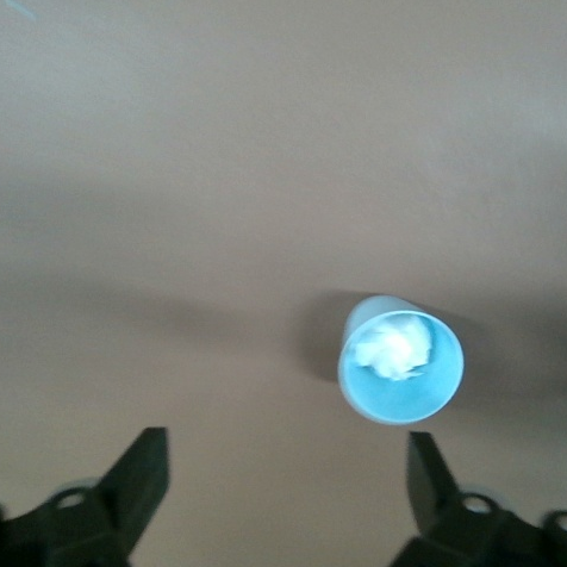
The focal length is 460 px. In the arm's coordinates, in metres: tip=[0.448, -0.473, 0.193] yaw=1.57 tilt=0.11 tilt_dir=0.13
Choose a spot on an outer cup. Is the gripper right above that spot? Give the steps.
Outer cup: pixel (386, 400)
Spot straight below the gripper: (299, 314)
Gap right in the image ≈ 0.057 m
Gap up in the image ≈ -0.042 m
Image right, in the arm's axes = (cos(yaw), sin(yaw)) = (cos(1.57), sin(1.57)) = (0.001, 1.000)
Image up, in the arm's axes = (-sin(yaw), cos(yaw)) = (-1.000, 0.001)
Move = gap right * image right + gap up * image up = 0.057 * (0.001, 1.000) + (-0.042) * (-1.000, 0.001) = (0.042, 0.057) m
Goal = tip + move = (0.448, -0.473) + (0.042, 0.057) = (0.490, -0.416) m
Distance to move = sqrt(0.042^2 + 0.057^2) = 0.071 m
Lined up (within 0.02 m)? 0.071 >= 0.02, so no
